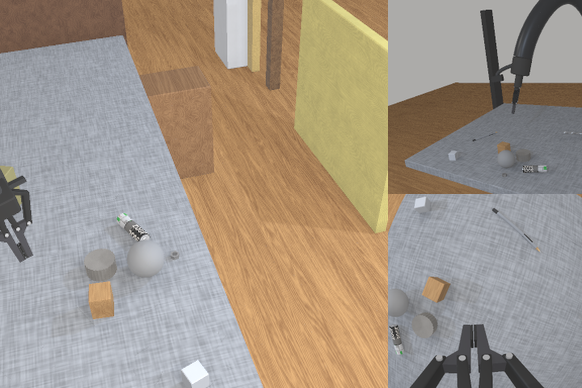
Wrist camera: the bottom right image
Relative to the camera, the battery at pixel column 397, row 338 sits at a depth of 23.5 cm.
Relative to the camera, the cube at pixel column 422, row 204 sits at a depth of 20.5 cm.
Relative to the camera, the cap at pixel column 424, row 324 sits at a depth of 22.5 cm.
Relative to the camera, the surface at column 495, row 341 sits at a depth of 25.0 cm.
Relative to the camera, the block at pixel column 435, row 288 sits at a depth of 20.5 cm.
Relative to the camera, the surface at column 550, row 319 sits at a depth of 24.6 cm.
